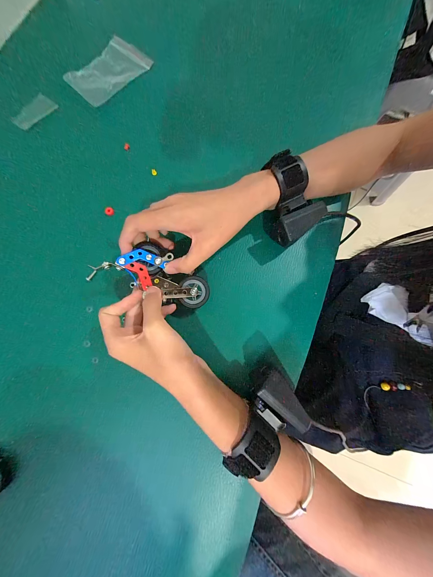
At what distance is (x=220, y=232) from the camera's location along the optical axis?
215 millimetres

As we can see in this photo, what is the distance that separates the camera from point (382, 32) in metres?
0.588

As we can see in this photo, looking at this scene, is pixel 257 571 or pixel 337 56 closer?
pixel 257 571

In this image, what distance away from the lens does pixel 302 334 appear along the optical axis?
260 mm

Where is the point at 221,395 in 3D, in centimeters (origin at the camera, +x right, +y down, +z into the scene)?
(0.4, 9.9, 19.2)

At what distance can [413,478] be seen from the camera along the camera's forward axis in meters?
0.449

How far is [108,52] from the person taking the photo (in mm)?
329

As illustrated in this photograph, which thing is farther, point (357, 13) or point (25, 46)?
point (357, 13)

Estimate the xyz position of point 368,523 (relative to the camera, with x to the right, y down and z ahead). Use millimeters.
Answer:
(129, 200, 178)

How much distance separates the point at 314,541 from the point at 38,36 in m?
0.775

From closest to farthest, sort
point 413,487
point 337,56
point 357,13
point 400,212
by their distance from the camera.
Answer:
point 400,212
point 413,487
point 357,13
point 337,56

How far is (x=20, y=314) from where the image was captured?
0.371m

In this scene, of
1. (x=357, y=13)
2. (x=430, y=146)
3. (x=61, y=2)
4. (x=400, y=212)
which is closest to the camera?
(x=430, y=146)

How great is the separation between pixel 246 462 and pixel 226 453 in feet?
0.061

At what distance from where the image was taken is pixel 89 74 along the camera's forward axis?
326 mm

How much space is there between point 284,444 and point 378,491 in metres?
0.468

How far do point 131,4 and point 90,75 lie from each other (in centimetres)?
18.3

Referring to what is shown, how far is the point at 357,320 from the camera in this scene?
1.090 feet

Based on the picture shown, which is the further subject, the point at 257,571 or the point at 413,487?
the point at 413,487

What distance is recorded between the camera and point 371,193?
0.329m

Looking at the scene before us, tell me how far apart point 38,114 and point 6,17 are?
1.187 ft

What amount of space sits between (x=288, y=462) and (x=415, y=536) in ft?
0.328

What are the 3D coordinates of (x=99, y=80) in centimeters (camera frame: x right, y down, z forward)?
(-18.3, -32.5, 32.5)
